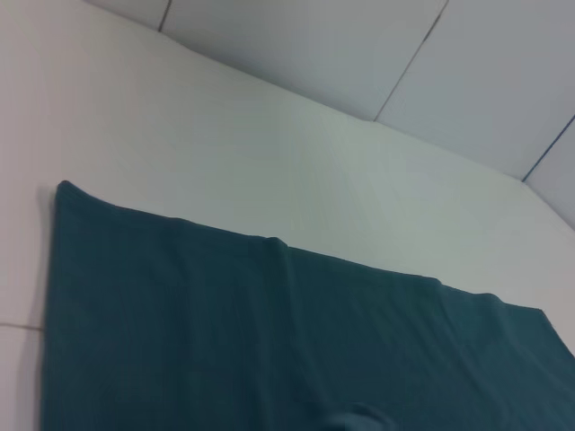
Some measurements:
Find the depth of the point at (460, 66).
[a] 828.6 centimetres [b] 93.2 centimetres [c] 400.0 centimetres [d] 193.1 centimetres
b
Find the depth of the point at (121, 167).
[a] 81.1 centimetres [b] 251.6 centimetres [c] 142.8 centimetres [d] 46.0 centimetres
d
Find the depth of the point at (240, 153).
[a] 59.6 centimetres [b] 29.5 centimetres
a
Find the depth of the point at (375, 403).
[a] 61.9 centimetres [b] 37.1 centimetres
b
